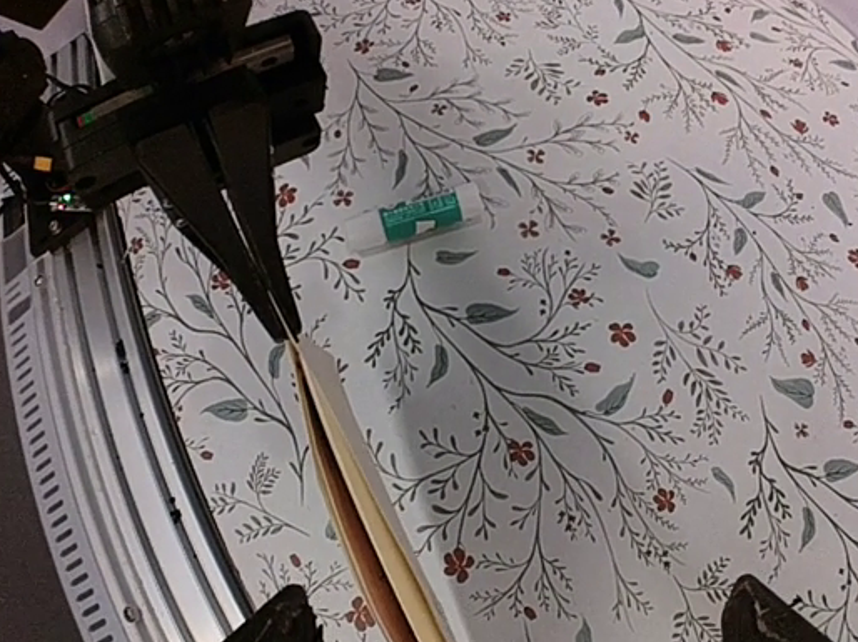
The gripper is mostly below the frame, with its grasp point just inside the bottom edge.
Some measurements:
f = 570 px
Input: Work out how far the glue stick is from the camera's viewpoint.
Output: 0.354 m.
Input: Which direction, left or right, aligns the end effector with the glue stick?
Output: Pretty sure it's left.
